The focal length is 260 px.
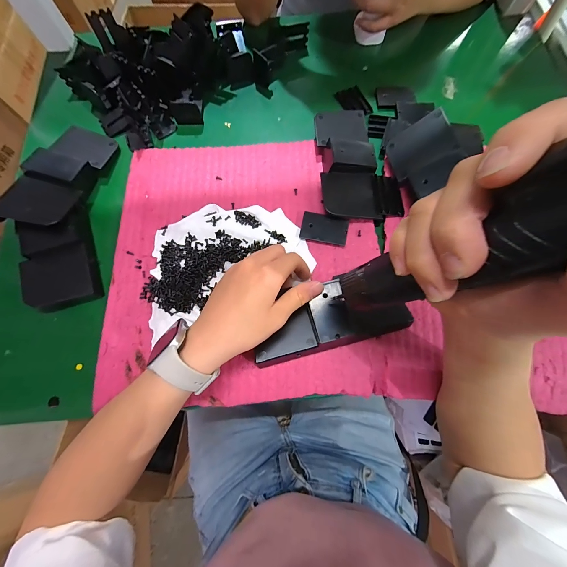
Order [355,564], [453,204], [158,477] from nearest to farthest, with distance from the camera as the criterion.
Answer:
1. [453,204]
2. [355,564]
3. [158,477]

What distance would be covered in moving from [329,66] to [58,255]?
0.465 metres

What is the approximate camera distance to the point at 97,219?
0.344 metres

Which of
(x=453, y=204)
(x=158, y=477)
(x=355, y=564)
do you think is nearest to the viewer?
(x=453, y=204)

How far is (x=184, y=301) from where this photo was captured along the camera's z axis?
11.34 inches

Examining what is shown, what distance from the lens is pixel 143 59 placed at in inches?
14.52

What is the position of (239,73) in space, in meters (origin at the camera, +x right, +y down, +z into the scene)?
(-0.067, -0.320, 0.394)

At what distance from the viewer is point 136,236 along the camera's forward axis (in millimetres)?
321

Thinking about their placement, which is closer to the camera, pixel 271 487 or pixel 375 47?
pixel 271 487

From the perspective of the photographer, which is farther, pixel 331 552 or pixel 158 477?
pixel 158 477

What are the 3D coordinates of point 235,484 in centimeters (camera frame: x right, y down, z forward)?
(-7.8, 32.1, 41.5)

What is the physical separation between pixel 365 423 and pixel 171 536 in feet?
3.124

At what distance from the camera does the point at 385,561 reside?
202 mm

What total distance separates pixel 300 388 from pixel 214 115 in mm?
392

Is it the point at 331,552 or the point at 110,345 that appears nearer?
the point at 331,552

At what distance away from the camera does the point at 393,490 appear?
36.6cm

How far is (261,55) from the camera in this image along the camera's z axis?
36.2cm

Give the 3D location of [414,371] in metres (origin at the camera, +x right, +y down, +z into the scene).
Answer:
(0.136, 0.091, 0.269)

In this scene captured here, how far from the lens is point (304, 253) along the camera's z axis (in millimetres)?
307

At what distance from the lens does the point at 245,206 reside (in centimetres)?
32.8

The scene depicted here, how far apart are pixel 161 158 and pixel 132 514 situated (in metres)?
1.025

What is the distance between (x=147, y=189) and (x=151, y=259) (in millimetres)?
99

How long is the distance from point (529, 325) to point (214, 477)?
0.499 meters
